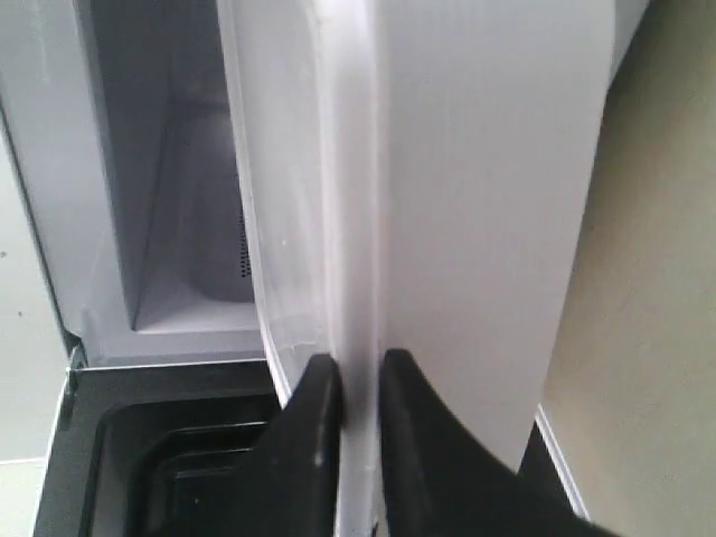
What's the distance to the spot at pixel (58, 186) from the camera position?
Answer: ~224 millimeters
What's the distance to the spot at pixel (707, 84) from the camera position?
Answer: ~218 millimeters
What's the distance to the spot at pixel (713, 105) from the camera position?
Answer: ~216 millimeters
What's the distance to the spot at pixel (706, 253) from the camera position?
Answer: ~216 millimeters
What's the distance to the spot at pixel (295, 402) from the camera position?
Answer: ~93 millimeters
